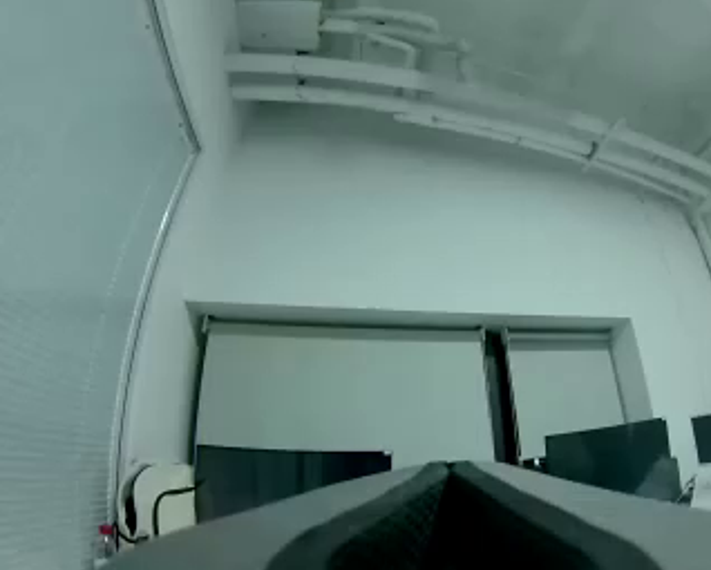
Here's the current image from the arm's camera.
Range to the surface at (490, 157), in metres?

1.936 metres

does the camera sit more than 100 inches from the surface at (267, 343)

No

